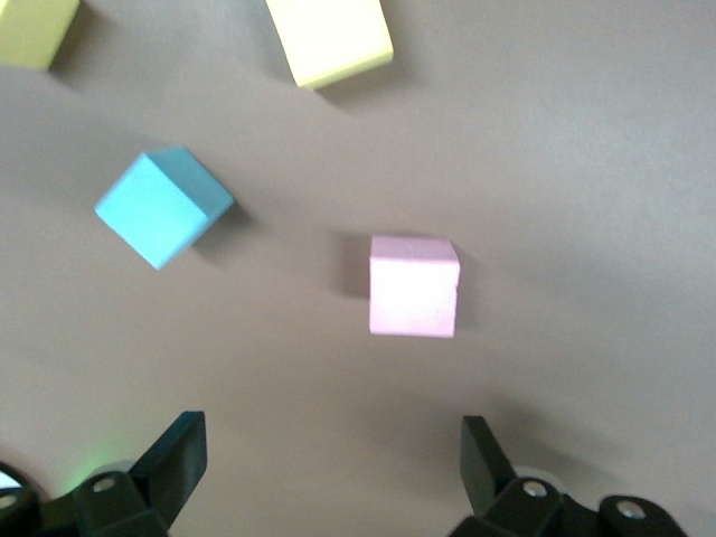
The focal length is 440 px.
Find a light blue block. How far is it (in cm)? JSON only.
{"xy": [165, 200], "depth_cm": 30.5}
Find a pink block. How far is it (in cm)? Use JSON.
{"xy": [414, 271], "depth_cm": 31.2}
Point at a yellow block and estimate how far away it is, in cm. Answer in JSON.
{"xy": [333, 39], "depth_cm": 26.1}
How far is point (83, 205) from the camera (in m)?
0.373
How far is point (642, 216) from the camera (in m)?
0.345
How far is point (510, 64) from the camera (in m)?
0.313
